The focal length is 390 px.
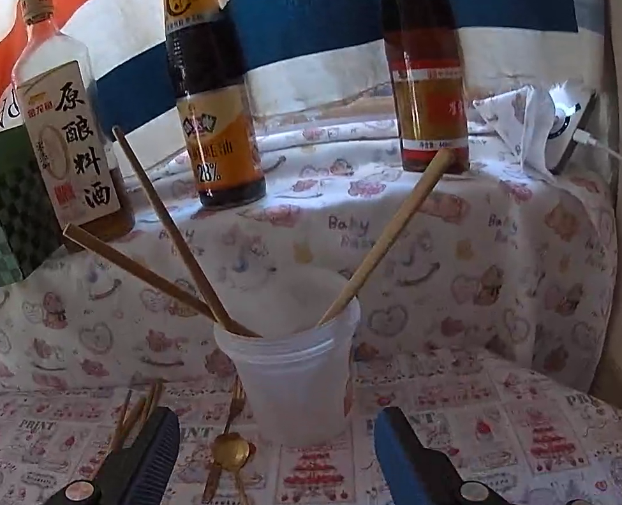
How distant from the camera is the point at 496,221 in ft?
0.974

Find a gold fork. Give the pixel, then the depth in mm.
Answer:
(227, 425), 282 mm

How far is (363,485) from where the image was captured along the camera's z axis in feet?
0.720

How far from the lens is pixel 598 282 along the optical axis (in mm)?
310

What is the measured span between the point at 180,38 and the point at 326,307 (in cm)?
24.5

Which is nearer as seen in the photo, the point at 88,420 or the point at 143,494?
the point at 143,494

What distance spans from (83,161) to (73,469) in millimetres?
260

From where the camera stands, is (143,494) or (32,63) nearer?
(143,494)

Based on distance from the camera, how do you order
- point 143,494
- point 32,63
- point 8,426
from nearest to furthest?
point 143,494 < point 32,63 < point 8,426

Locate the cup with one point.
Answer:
[291, 380]

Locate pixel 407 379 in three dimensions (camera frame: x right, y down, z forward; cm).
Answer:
(8.3, 10.5, 31.1)

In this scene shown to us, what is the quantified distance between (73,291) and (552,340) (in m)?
0.467

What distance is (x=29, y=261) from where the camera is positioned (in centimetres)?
28.1

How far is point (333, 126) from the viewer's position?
0.396m

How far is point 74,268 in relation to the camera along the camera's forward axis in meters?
0.294

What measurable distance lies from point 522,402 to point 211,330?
10.63 inches

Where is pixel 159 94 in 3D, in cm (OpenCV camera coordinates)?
(-13.6, -15.2, 32.6)

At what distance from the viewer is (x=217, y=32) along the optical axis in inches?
10.66

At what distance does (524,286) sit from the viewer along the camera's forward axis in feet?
0.970
